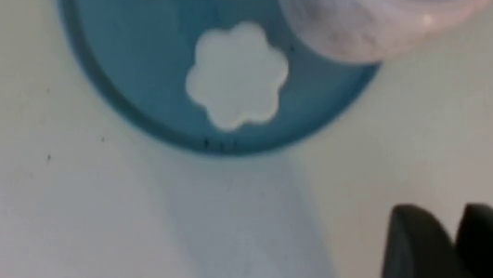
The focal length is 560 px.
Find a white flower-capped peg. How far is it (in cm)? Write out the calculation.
Location: (237, 77)
Opposite edges: (222, 129), (253, 23)
Size in the image = √((253 - 222)² + (129 - 23)²) = 110 px
True size ≈ 3.8 cm
Depth = focal length × true size / size in the image = 560 × 3.8 / 110 = 19.3 cm
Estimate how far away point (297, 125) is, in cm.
32.8
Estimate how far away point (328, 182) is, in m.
0.33
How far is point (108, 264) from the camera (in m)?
0.33
